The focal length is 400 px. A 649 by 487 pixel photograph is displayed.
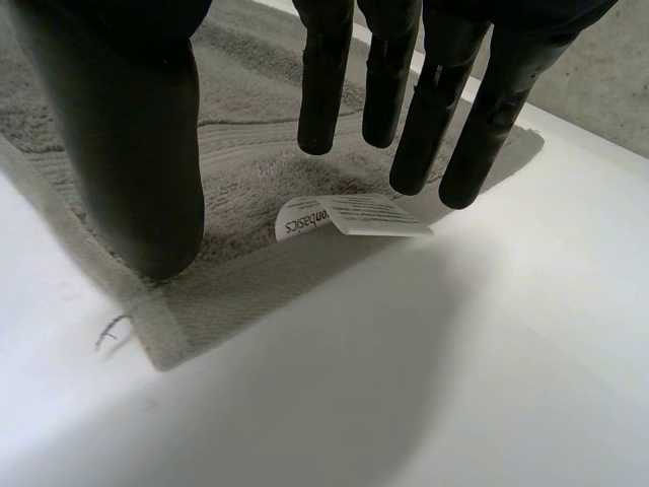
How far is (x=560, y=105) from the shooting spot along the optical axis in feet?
1.916

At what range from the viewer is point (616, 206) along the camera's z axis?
0.404 meters

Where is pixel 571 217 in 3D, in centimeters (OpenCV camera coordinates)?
(23.3, -2.1, 36.8)

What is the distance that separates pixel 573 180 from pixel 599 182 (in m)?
0.038

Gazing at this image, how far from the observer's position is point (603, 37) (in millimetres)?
530

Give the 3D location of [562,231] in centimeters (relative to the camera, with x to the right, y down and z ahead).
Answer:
(21.2, -0.7, 34.8)

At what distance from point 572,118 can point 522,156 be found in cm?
22.4

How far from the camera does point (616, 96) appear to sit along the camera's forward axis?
0.539 metres

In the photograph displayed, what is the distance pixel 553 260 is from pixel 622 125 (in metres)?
0.368

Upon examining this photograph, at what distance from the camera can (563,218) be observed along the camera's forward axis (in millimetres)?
363

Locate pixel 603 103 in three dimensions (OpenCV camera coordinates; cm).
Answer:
(39.4, -19.0, 55.0)

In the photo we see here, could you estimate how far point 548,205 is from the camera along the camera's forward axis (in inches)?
14.69

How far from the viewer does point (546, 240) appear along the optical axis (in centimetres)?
33.2

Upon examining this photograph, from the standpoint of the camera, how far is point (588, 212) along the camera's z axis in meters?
0.382

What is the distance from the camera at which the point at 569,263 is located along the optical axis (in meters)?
0.317

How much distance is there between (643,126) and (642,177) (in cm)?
10.6
